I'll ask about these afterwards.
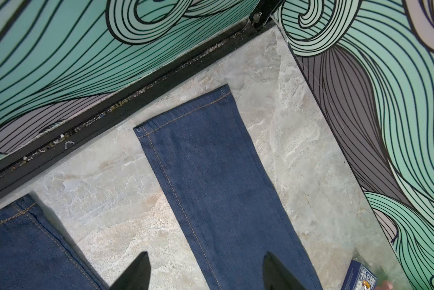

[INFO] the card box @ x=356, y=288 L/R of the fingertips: right
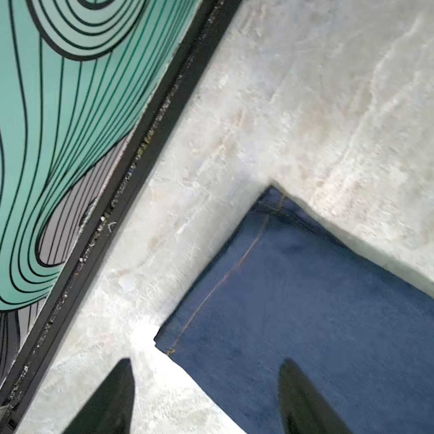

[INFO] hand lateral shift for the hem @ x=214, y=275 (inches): right: 0.4
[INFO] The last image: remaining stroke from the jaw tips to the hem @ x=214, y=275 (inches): 5.1
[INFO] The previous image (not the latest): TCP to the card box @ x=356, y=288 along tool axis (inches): 5.4
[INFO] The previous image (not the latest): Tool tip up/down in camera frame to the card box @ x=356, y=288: down
